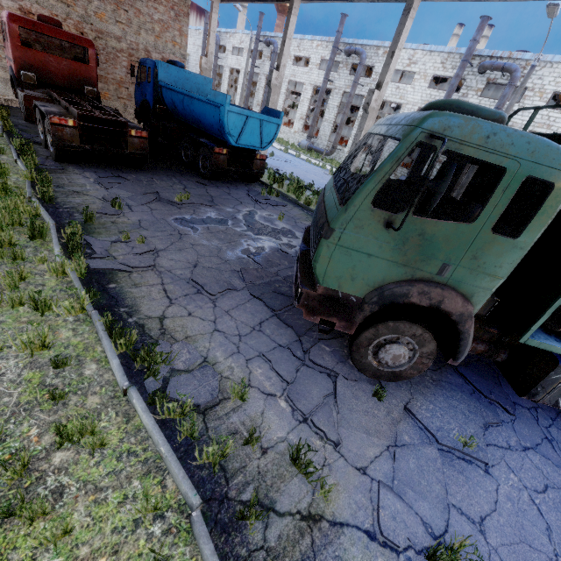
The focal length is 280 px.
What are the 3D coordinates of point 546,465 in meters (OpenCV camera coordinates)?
(3.87, 2.69, 4.08)

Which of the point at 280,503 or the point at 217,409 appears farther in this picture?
the point at 217,409

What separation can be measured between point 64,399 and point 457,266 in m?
4.79

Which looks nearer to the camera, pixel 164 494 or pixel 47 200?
pixel 164 494

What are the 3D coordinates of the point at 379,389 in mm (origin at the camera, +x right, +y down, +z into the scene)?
(1465, 1622, 4168)

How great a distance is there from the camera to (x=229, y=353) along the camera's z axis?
4.27 meters

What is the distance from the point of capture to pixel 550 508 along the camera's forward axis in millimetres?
3529

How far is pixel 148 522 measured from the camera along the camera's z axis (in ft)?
8.00

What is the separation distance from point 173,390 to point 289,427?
1.52m

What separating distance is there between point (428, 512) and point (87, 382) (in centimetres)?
416

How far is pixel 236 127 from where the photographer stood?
10680 millimetres

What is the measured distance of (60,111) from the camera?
8.88 metres

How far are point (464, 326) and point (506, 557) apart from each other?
7.98 feet

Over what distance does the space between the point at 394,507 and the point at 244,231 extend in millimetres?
7033

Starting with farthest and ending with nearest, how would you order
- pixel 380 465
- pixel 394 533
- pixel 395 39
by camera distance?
pixel 395 39, pixel 380 465, pixel 394 533

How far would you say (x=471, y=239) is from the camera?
326 centimetres

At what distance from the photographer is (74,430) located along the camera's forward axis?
9.43ft

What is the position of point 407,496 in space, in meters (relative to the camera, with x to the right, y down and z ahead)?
(1.44, 2.46, 3.19)

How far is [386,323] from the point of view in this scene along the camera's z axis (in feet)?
13.3

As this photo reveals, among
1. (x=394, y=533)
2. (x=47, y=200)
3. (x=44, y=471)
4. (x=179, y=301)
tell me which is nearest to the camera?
(x=44, y=471)

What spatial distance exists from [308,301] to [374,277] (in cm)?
95

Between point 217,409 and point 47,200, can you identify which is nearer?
point 217,409

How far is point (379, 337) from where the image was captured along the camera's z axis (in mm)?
4199
